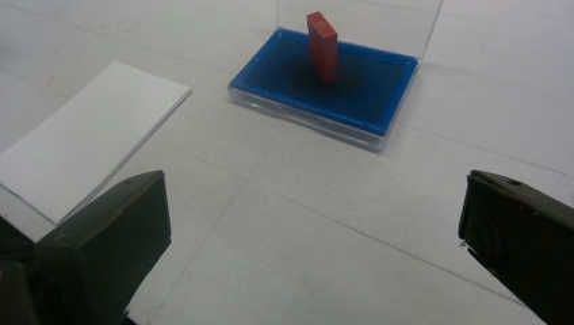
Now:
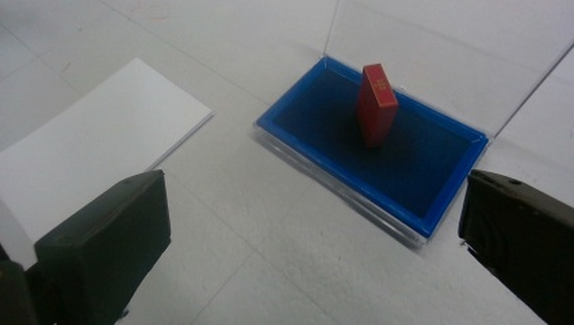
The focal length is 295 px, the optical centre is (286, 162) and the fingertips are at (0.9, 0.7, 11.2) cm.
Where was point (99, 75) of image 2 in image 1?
[82, 81]
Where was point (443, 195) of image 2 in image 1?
[389, 105]
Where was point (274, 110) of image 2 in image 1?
[243, 73]
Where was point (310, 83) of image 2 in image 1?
[270, 48]
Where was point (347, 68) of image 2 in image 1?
[298, 34]
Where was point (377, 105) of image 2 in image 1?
[321, 38]
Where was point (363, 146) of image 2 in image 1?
[321, 84]
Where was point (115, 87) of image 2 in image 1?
[99, 86]
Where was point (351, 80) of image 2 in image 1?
[303, 42]
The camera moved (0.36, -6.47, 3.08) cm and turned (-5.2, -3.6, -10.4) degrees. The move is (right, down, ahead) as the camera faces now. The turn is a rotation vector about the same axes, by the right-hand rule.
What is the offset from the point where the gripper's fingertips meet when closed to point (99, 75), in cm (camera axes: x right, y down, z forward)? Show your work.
In image 1: (82, 81)
Lens distortion: small
With the camera's turn undone = (82, 81) rotated by (5.2, 3.6, 10.4) degrees = (122, 21)
Disparity in y = 21 − 75 = -54 px
Pixels from centre = 21 − 162 = -141 px
Depth = (focal length × move down − pixels from centre × move ahead) / disparity = (295 × (-6.47) − (-141) × 3.08) / (-54) = (-1908.65 − (-434.28)) / (-54) = -1474.37 / (-54) = 27.3 cm
Right of the camera ≈ -17.4 cm
Down from the camera ≈ -8.2 cm
From the fingertips = (right, down, depth) − fingertips = (-17.4, -8.2, 27.3) − (0.9, 0.7, 11.2) = (-18.3, -8.9, 16.1) cm
Between the fingers? no
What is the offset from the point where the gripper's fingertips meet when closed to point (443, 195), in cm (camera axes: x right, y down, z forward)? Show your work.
In image 1: (389, 105)
Lens distortion: small
With the camera's turn undone = (389, 105) rotated by (5.2, 3.6, 10.4) degrees = (424, 97)
Disparity in y = 97 − 195 = -98 px
Pixels from centre = 97 − 162 = -65 px
Depth = (focal length × move down − pixels from centre × move ahead) / disparity = (295 × (-6.47) − (-65) × 3.08) / (-98) = (-1908.65 − (-200.2)) / (-98) = -1708.45 / (-98) = 17.4 cm
Right of the camera = (x − centre x) × depth / focal length = (443 − 286) × 17.4 / 295 = 9.3 cm
Down from the camera = (y − centre y) × depth / focal length = (195 − 162) × 17.4 / 295 = 1.9 cm
From the fingertips = (right, down, depth) − fingertips = (9.3, 1.9, 17.4) − (0.9, 0.7, 11.2) = (8.4, 1.2, 6.2) cm
Between the fingers? no
